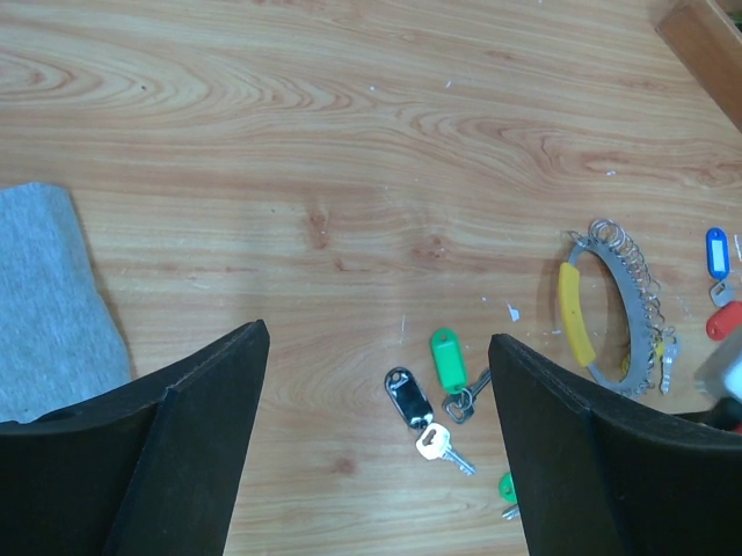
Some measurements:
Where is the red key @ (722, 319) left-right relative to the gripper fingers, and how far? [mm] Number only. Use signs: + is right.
314
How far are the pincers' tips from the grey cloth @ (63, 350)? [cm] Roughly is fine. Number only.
21
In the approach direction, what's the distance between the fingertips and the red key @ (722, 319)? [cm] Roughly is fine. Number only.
16
